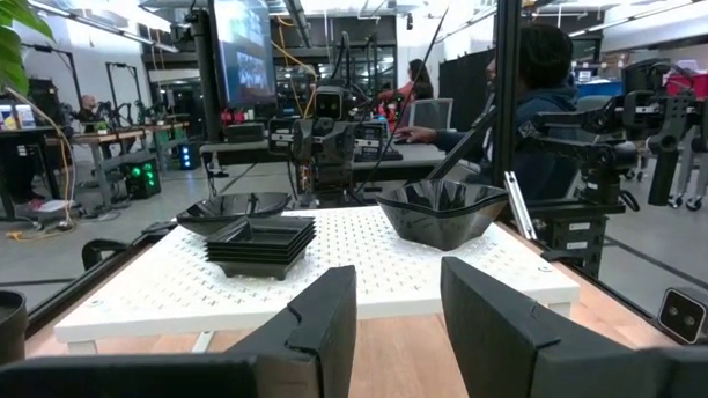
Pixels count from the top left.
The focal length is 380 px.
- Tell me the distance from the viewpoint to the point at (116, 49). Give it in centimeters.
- 419cm
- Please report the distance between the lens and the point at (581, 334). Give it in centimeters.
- 6cm
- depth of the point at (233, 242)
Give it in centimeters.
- 26cm
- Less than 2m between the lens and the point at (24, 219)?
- no
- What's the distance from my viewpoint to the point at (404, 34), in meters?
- 4.07m
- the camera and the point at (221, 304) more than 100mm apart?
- yes
